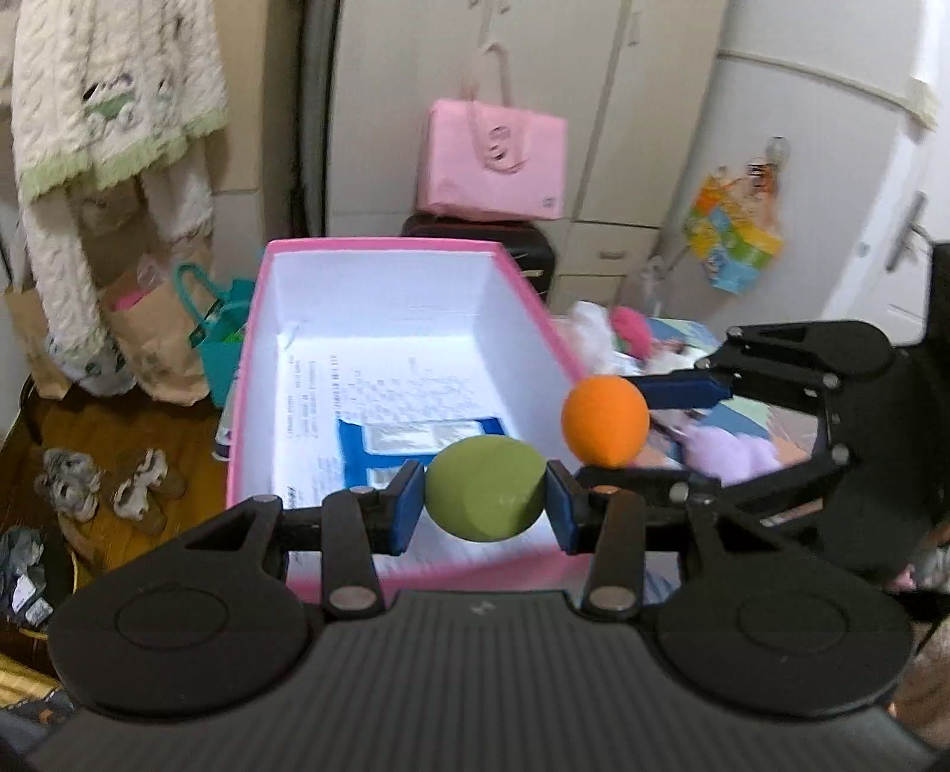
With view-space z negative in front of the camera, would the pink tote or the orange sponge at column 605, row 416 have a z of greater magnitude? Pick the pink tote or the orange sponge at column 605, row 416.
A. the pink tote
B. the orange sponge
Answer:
A
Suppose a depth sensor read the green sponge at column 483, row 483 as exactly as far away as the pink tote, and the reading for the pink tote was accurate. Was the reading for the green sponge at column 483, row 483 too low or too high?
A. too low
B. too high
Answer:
B
